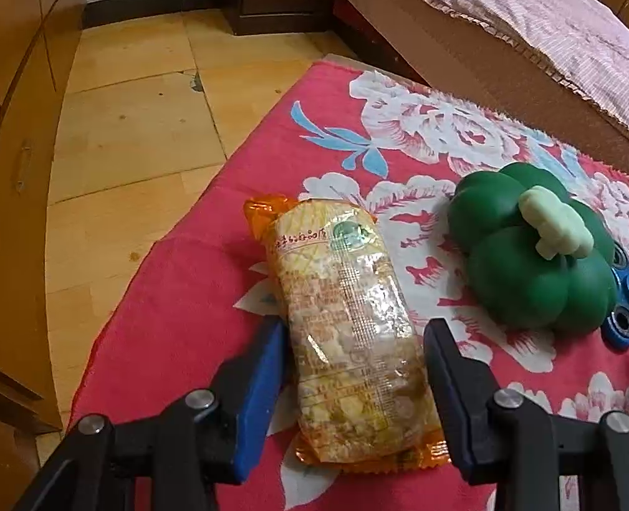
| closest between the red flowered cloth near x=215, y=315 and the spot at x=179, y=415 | The spot at x=179, y=415 |
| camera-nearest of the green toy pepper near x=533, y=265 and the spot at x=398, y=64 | The green toy pepper near x=533, y=265 |
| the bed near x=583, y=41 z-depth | 690 millimetres |
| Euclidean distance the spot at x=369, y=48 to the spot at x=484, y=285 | 1351 millimetres |
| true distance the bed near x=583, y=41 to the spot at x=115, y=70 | 1475 millimetres |
